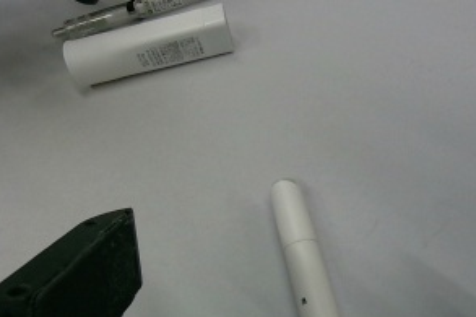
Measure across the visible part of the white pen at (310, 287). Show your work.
Actual size ≈ 1.3 cm
Edges: (292, 293), (329, 282)
Size in the image = √((329 - 292)² + (293 - 282)²) = 39 px
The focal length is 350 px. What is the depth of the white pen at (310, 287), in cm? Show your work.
Distance from the camera = focal length × actual size / size in the image = 350 × 1.3 / 39 = 11.7 cm
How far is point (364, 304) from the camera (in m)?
0.119
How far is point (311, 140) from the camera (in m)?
0.158
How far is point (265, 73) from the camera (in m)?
0.185
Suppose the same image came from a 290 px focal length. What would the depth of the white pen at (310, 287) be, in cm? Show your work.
Distance from the camera = focal length × actual size / size in the image = 290 × 1.3 / 39 = 9.7 cm
